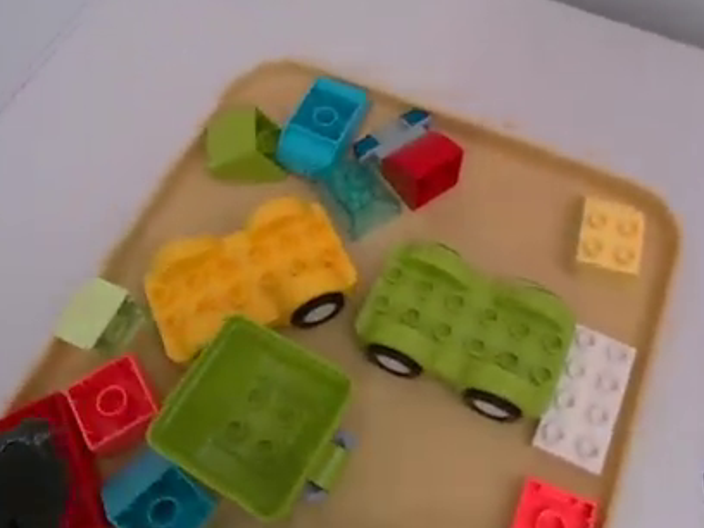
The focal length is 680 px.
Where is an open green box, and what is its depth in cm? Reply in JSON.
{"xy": [249, 414], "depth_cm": 29.9}
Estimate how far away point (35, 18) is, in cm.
40.5
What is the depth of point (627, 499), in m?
0.30
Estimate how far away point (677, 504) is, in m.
0.30
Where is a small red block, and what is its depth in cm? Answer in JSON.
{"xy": [421, 166], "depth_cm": 35.4}
